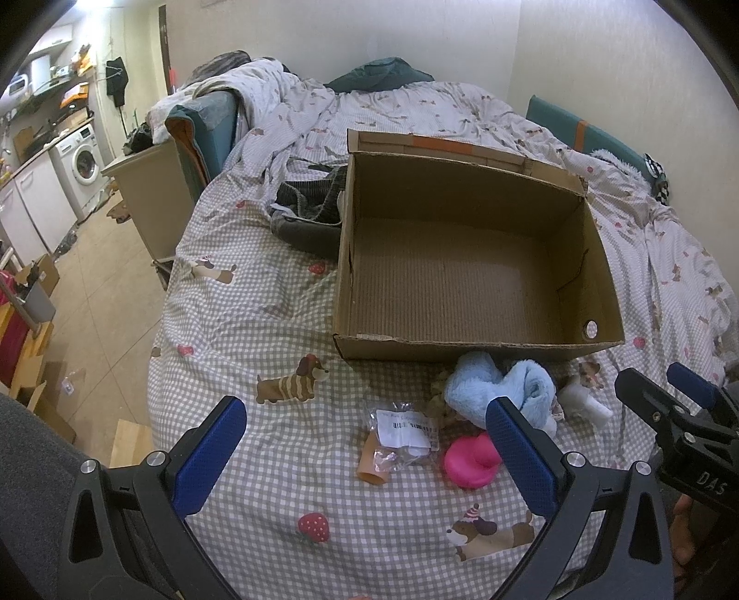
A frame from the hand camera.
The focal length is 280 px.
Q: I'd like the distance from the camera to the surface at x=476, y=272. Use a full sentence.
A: The surface at x=476, y=272 lies at roughly 12.6 inches from the camera.
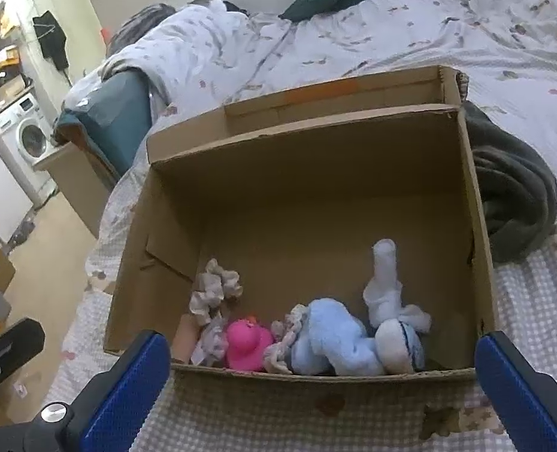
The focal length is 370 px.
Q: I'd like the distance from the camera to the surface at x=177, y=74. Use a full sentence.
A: The surface at x=177, y=74 lies at roughly 33.4 inches from the camera.
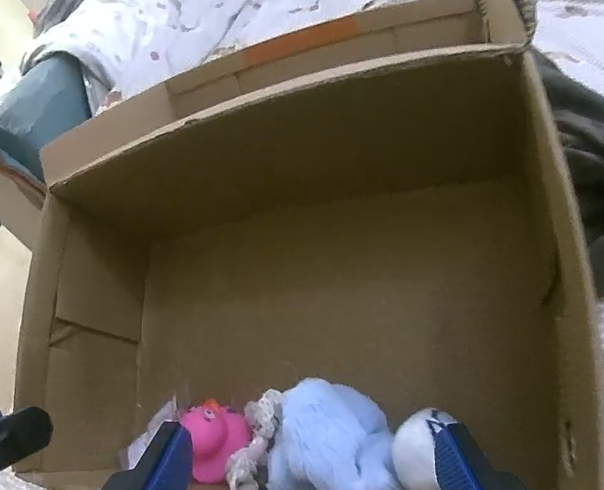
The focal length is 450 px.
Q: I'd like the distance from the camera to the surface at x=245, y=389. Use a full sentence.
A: The surface at x=245, y=389 lies at roughly 10.2 inches from the camera.
